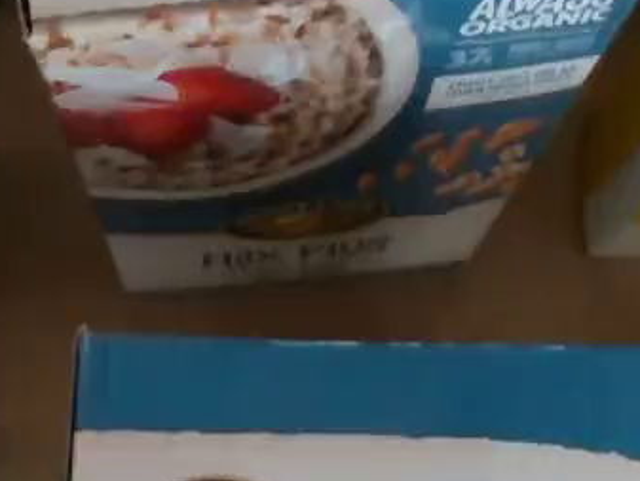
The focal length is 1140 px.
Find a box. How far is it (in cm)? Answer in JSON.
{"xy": [337, 107], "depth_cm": 27.1}
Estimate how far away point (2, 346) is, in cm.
42.2
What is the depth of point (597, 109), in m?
0.420
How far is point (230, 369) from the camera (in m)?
0.212
